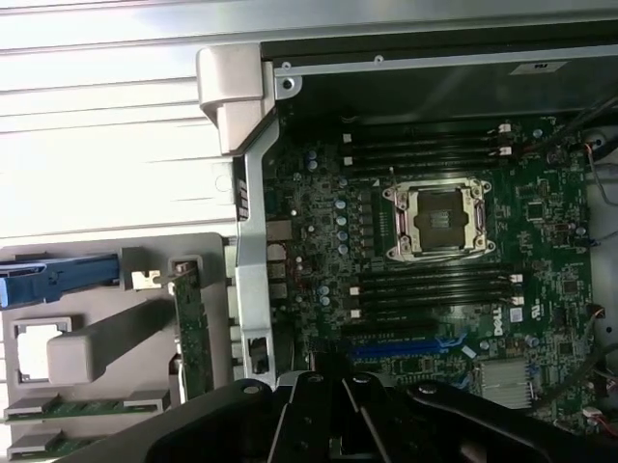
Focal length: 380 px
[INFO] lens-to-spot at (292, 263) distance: 350 mm.
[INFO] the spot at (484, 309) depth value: 356 mm.
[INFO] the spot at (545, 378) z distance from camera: 359 mm.
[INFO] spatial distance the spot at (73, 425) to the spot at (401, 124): 424 mm.
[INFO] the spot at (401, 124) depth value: 351 mm.
